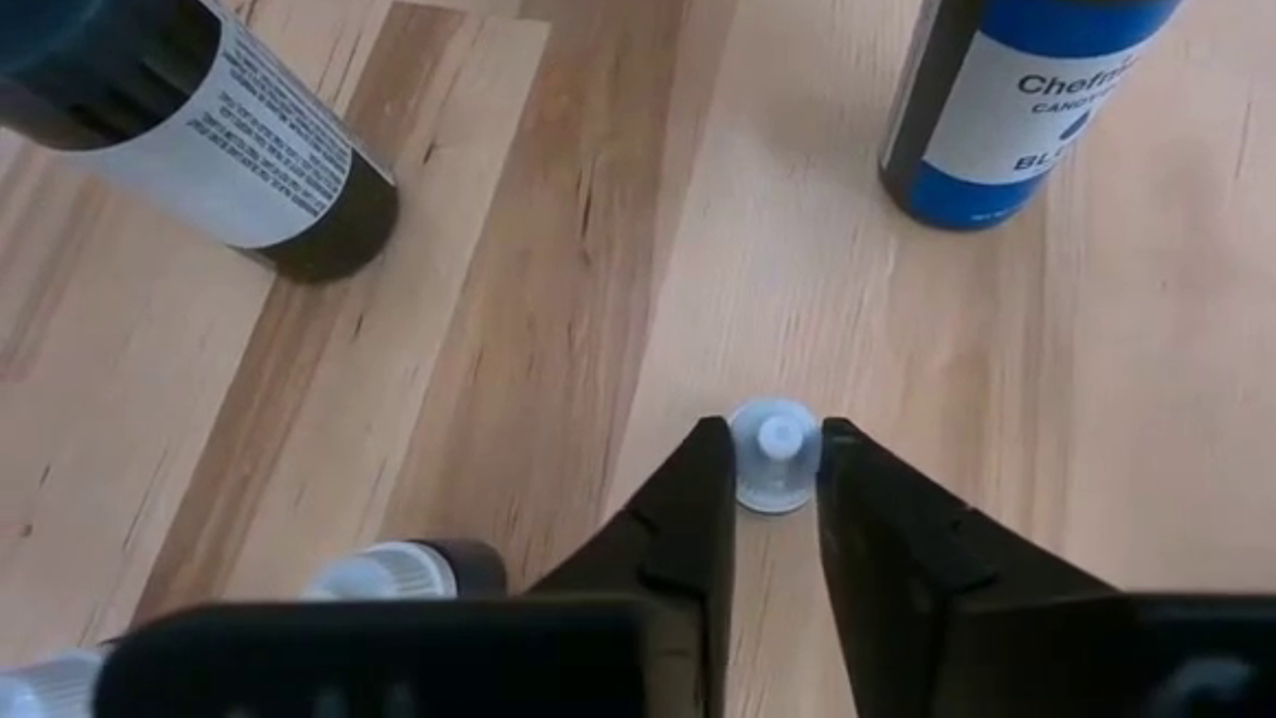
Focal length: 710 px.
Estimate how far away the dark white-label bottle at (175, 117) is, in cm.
11.5
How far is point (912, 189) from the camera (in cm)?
14.6
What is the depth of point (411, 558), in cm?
11.2
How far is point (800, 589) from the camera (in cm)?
13.5
